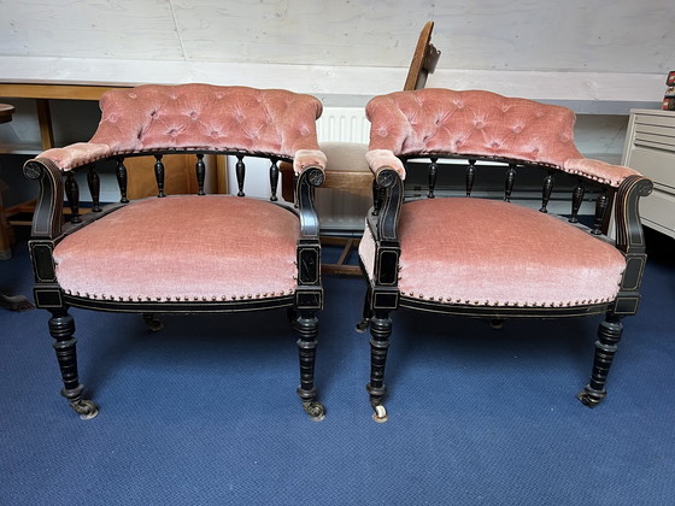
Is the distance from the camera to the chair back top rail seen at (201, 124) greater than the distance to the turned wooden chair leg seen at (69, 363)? yes
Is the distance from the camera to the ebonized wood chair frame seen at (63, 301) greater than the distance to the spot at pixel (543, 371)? no
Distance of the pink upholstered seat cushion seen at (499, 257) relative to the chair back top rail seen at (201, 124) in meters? 0.81 meters
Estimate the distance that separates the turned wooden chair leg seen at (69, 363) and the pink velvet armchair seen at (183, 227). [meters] 0.39 meters
